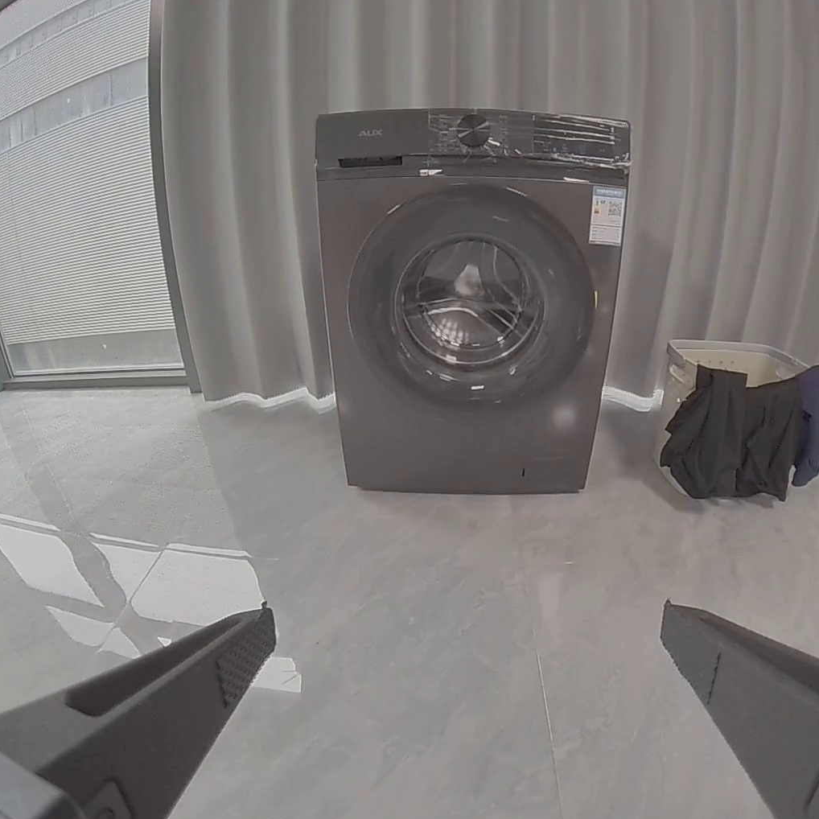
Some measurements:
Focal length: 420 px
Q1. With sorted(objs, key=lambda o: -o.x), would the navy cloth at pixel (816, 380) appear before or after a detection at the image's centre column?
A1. Before

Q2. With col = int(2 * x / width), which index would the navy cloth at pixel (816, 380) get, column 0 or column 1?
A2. Column 1

